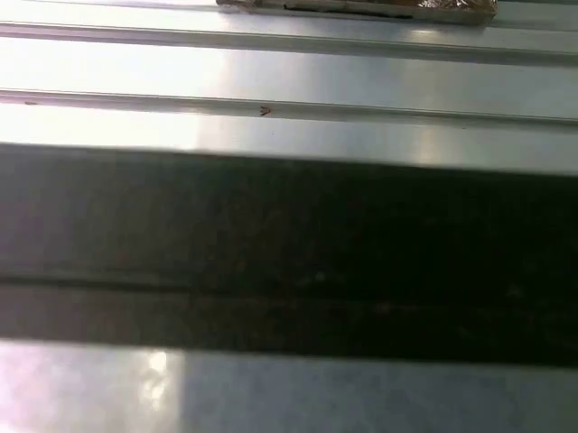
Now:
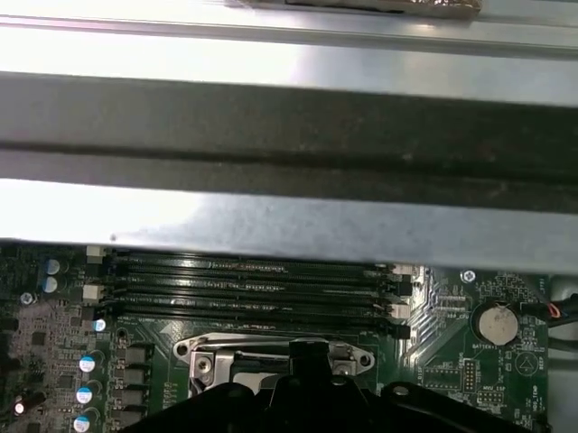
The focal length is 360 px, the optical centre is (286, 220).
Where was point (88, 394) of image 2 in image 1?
out of view
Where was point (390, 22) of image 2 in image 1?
[398, 28]
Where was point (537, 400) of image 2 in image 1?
out of view
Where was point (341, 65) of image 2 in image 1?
[345, 75]
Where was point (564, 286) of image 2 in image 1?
out of view
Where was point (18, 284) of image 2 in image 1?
out of view
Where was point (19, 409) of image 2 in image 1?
out of view
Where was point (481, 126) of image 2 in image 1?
on the gripper
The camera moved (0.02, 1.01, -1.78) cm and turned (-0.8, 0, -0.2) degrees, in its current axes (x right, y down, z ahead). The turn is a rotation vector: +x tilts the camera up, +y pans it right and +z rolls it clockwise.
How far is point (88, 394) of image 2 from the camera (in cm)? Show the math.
Match in image 1: out of view, so can't triangulate
Depth by eye ≈ 17.3 cm
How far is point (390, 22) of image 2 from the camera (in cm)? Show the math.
Match in image 1: (398, 28)
Lens distortion: small
Corrected for the turn = (398, 28) rotated by (0.8, 0, 0.2) degrees = (400, 22)
Shift in x = 400 - 390 = 10 px
Pixels from centre = 400 - 286 = 114 px
Depth = (focal length × move right - pixels from centre × move ahead) / shift = (360 × 0.02 - 114 × (-1.78)) / 10 = (7.2 - (-202.92)) / 10 = 210.12 / 10 = 21.0 cm
